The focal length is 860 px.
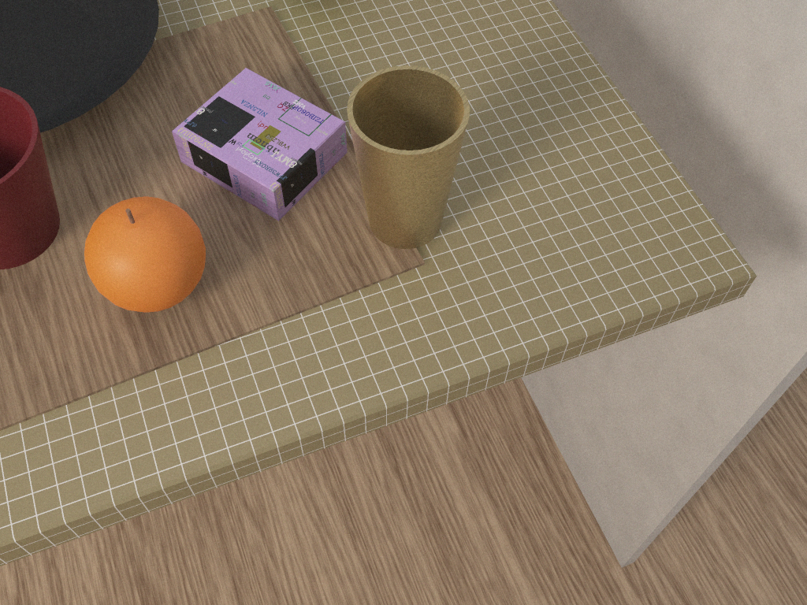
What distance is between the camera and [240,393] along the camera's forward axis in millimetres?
478

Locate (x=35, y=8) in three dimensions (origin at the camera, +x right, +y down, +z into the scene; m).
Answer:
(-0.273, -0.219, 0.637)

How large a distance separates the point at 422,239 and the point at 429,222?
0.018m

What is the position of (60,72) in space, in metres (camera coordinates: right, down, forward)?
(-0.241, -0.162, 0.602)

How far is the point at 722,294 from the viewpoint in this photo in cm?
53.1

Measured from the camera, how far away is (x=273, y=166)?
1.720ft

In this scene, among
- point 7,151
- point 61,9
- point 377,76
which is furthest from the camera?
point 61,9

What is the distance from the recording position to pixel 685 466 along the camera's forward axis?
926 millimetres

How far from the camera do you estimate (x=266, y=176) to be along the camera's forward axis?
1.706 ft

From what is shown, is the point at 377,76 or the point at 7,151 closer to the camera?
the point at 377,76

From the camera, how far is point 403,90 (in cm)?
48.7

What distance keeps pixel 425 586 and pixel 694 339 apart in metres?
0.567

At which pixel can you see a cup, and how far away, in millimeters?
(407, 124), 506 millimeters

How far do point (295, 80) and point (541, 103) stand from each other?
17.5 centimetres

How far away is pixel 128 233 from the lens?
459 mm

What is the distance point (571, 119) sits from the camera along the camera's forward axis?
0.594 meters

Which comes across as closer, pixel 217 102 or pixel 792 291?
pixel 217 102

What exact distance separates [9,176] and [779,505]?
45.83 inches
